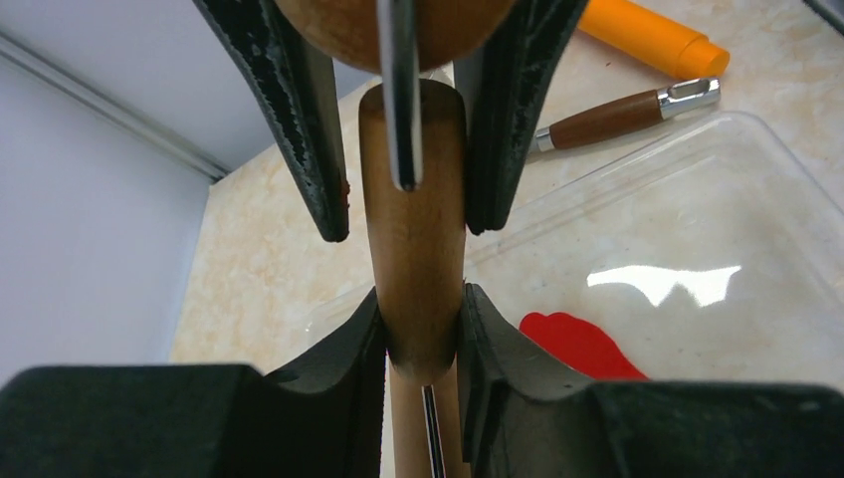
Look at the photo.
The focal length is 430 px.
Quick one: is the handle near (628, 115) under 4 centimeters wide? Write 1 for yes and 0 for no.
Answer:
1
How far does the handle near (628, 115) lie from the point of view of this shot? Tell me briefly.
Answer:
30.3 centimeters, roughly.
